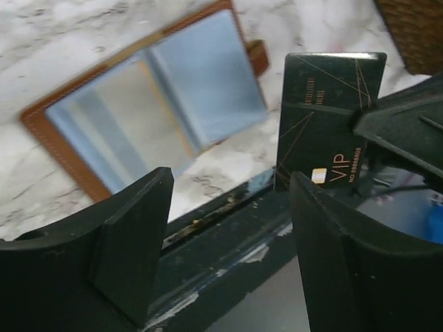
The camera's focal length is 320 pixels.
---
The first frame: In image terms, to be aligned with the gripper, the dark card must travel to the left.
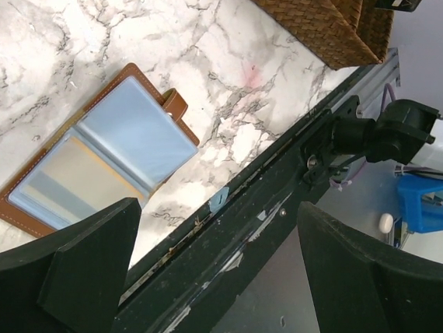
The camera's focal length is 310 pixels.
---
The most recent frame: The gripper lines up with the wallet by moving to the left.
